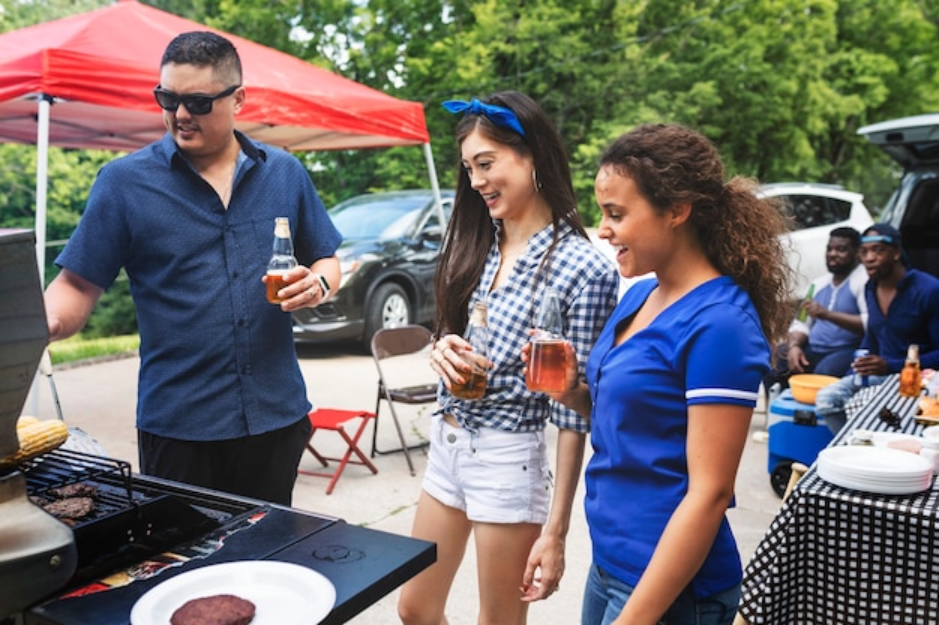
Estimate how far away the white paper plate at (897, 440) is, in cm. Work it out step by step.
Endpoints: (872, 436), (922, 445)
Real size ≈ 20.5 cm
Size in pixels = √((922 − 872)² + (445 − 436)²) = 51 px
Focal length ≈ 800 px
Depth = focal length × real size ÷ size in pixels = 800 × 20.5 ÷ 51 = 321.6 cm
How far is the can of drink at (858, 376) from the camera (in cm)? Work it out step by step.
Endpoints: (860, 348), (860, 388)
Real size ≈ 26.3 cm
Size in pixels = 388 − 348 = 40 px
Depth = focal length × real size ÷ size in pixels = 800 × 26.3 ÷ 40 = 526.0 cm
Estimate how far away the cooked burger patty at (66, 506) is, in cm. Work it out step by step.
Endpoints: (43, 509), (95, 503)
Real size ≈ 10.3 cm
Size in pixels = √((95 − 43)² + (509 − 503)²) = 52 px
Depth = focal length × real size ÷ size in pixels = 800 × 10.3 ÷ 52 = 158.5 cm
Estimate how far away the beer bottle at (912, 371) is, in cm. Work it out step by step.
Endpoints: (910, 345), (910, 397)
Real size ≈ 28.1 cm
Size in pixels = 397 − 345 = 52 px
Depth = focal length × real size ÷ size in pixels = 800 × 28.1 ÷ 52 = 432.3 cm
